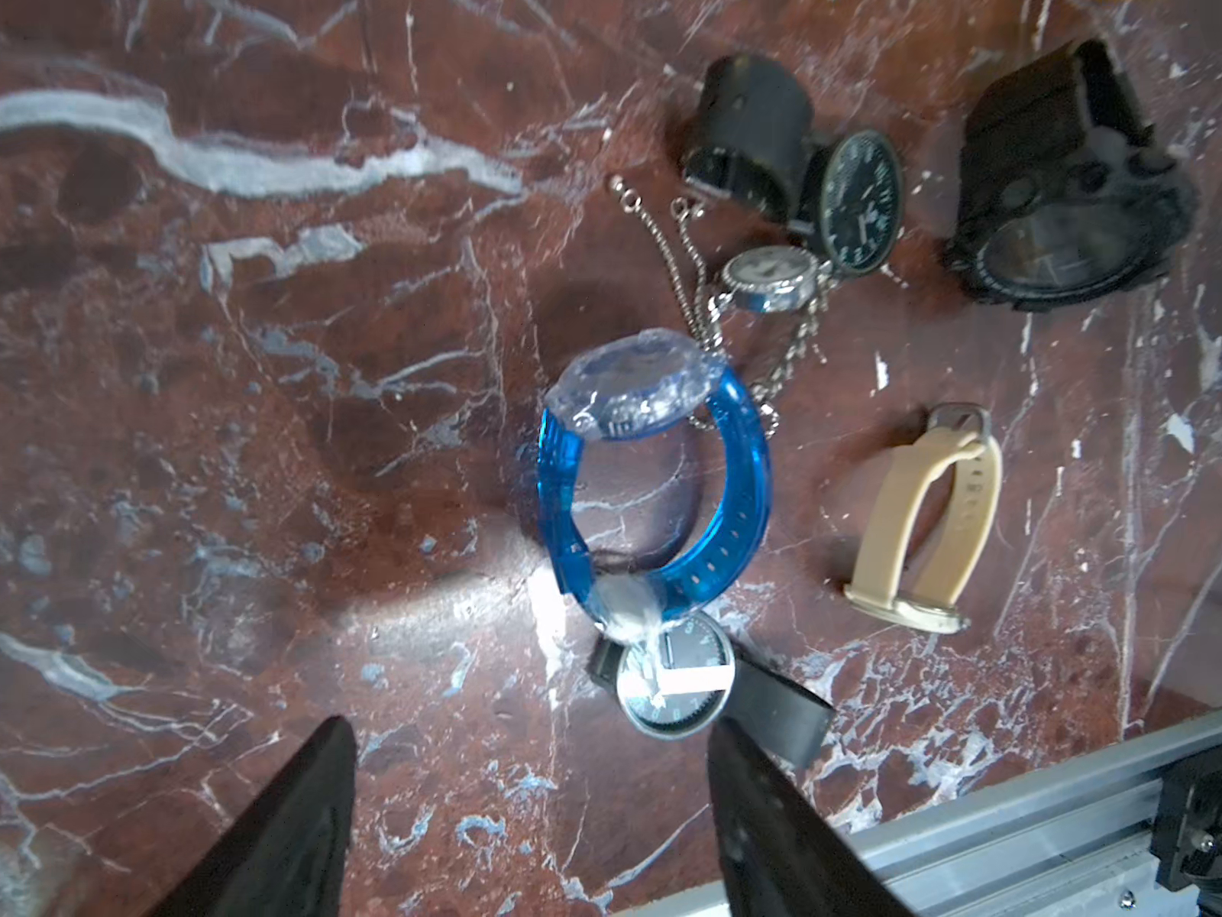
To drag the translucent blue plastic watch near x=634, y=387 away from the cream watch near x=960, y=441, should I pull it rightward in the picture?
No.
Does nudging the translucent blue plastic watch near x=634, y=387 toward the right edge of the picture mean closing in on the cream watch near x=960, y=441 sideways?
Yes.
